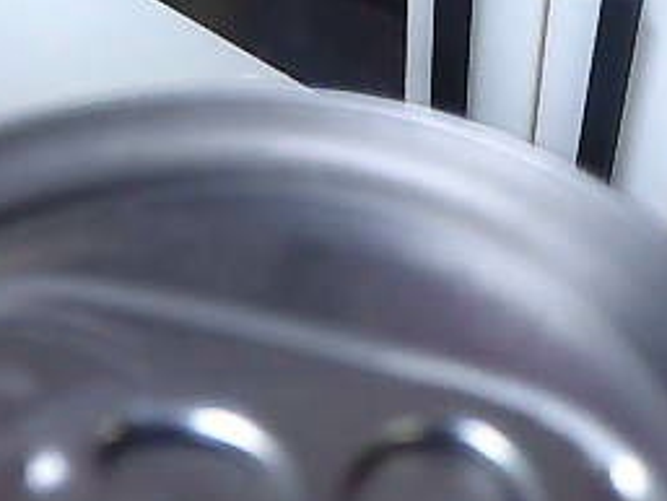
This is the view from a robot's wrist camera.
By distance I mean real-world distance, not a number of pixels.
measured distance the spot at pixel (19,63) to the spot at pixel (489,1)	21 cm.
measured depth of the spot at pixel (608,42)	42 cm.
the spot at pixel (489,1)-to-spot at pixel (188,9) depth gap	16 cm.
camera range to the spot at pixel (79,58)	54 cm.
the spot at pixel (53,11) distance from lens	57 cm.
the spot at pixel (608,42) ↔ the spot at pixel (188,9) distance	28 cm.
